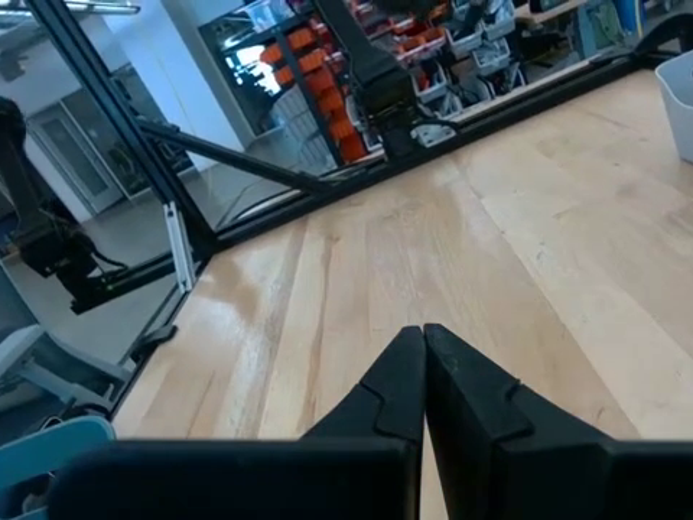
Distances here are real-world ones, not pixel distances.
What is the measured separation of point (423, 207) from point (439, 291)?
0.193 m

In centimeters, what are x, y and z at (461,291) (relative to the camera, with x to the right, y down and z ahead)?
(9.8, 2.6, 39.3)

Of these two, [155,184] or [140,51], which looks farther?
[140,51]

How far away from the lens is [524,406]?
64 millimetres

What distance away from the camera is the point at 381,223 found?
59.5cm

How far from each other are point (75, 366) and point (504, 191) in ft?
4.111

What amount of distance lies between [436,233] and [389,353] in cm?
42.6

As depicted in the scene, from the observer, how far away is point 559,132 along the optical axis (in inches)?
23.13

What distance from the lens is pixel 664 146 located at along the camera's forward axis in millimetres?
438

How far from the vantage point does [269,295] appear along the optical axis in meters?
0.561

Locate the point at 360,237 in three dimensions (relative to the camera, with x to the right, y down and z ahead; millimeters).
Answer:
(18, -28, 586)

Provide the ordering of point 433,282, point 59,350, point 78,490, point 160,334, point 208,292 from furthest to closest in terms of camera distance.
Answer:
point 59,350 → point 208,292 → point 160,334 → point 433,282 → point 78,490

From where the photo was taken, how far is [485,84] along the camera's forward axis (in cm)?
223.7

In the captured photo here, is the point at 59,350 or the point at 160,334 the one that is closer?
the point at 160,334

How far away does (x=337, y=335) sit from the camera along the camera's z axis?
42.1 centimetres

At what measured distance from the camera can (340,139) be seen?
2888 mm

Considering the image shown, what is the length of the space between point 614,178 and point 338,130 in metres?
2.544

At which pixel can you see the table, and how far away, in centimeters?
(257, 282), 61.3 centimeters
